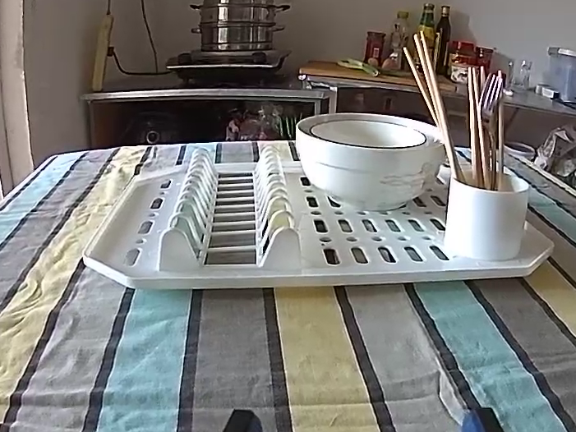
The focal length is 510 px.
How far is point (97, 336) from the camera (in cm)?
29.4
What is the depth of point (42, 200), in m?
0.490
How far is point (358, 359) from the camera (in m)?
0.301
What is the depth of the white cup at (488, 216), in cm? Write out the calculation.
Real size ≈ 6.5 cm
Edges: (447, 212), (525, 220)
Size in pixels = √((525 - 447)² + (220 - 212)²) = 78 px
Depth = focal length × real size / size in pixels = 510 × 6.5 / 78 = 42.5 cm
